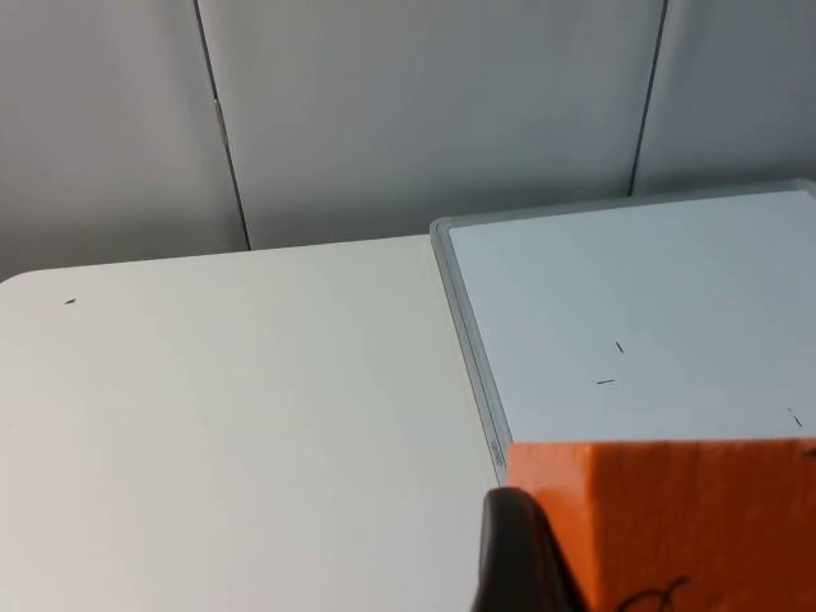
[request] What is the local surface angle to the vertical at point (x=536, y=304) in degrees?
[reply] 89
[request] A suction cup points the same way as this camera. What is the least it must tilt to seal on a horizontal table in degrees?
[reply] 50
